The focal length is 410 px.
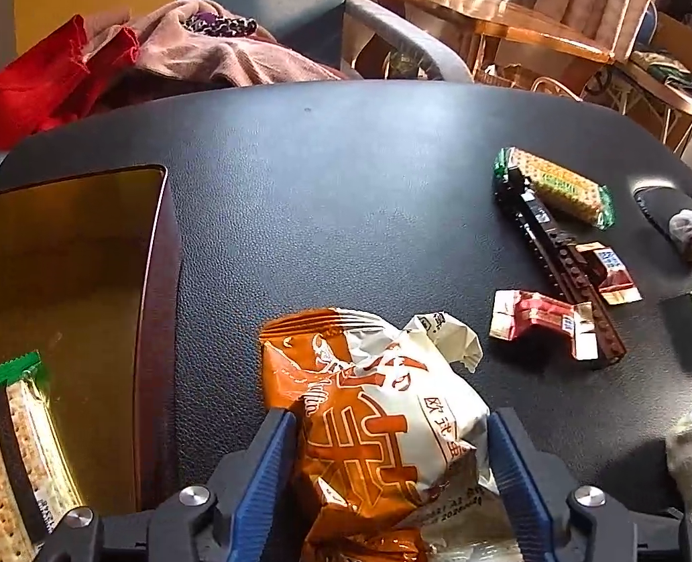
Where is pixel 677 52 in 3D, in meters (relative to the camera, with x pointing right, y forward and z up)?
(1.490, 1.229, 1.117)

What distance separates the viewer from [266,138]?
0.322 metres

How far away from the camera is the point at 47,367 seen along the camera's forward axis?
170 mm

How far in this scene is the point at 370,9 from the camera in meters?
0.733

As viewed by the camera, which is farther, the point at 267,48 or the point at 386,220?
the point at 267,48

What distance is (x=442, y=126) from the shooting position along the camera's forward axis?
372 millimetres

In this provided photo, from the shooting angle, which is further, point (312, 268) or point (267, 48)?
point (267, 48)

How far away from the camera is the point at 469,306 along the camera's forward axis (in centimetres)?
22.6

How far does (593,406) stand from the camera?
0.187 metres

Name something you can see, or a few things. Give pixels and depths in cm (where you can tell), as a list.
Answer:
- orange-and-white snack bag (386, 428): 10.4 cm
- gold tin container (31, 253)
- cracker pack (11, 461)

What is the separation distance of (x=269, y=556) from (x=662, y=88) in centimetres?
170.7

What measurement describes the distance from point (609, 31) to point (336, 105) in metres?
1.369

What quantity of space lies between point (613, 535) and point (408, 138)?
0.340m

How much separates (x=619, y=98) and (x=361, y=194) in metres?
1.629

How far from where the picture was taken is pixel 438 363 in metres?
0.124

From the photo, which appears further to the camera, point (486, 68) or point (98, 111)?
point (486, 68)

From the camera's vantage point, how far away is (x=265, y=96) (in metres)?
0.377

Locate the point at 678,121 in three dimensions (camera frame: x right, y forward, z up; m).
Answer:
(1.512, 1.348, 0.785)
